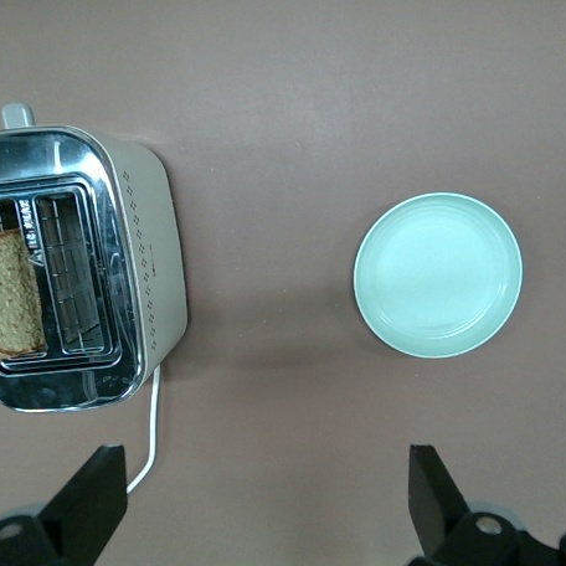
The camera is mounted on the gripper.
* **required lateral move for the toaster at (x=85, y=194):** left
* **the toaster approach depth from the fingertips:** 24.3 cm
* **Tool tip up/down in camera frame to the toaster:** up
